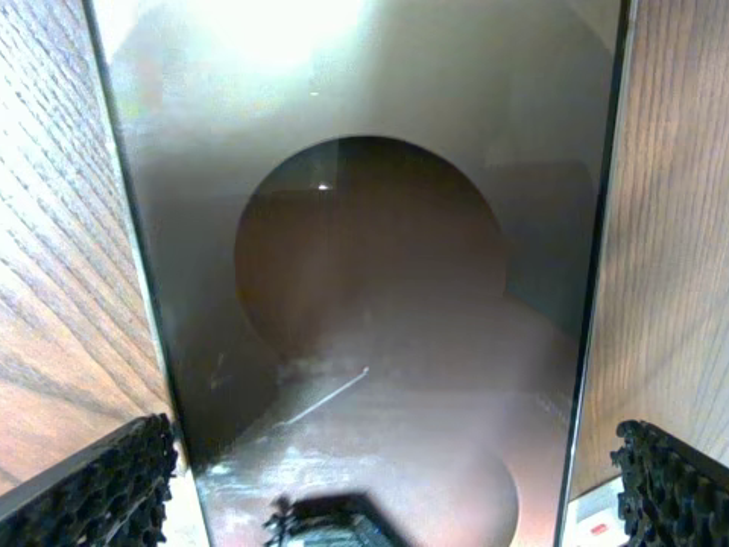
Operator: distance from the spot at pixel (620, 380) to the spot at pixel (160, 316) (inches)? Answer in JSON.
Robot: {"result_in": 13.7}
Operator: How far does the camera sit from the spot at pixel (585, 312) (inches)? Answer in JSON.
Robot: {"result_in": 12.2}
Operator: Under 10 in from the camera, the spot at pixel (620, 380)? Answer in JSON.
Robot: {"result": false}
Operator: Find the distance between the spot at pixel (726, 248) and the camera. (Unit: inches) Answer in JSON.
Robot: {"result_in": 12.6}
